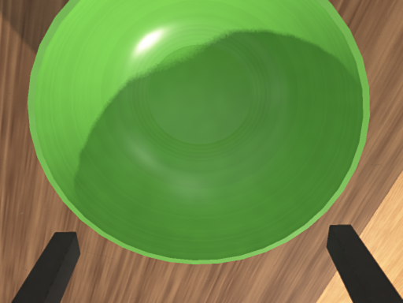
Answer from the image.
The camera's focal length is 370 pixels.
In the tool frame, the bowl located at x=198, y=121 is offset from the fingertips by 0 centimeters left, 2 centimeters up and 10 centimeters forward.
